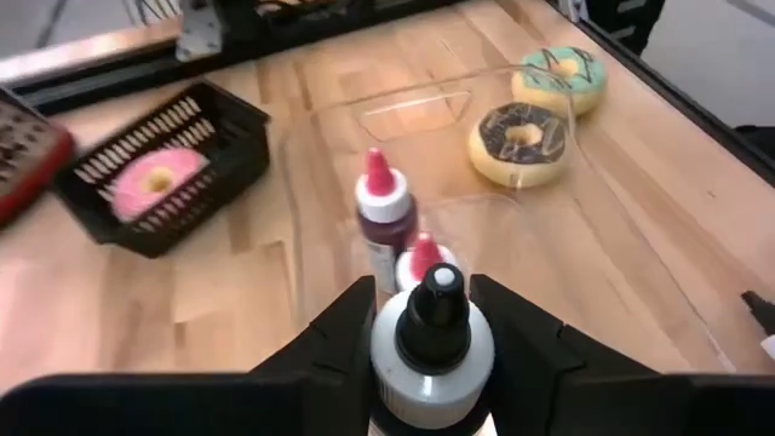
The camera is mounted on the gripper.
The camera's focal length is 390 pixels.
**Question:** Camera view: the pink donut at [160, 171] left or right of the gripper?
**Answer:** left

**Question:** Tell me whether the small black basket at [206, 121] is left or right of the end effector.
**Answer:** left

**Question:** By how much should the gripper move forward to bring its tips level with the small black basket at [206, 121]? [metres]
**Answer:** 0.298 m

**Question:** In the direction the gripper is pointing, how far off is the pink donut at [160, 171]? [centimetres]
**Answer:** 23.1 cm

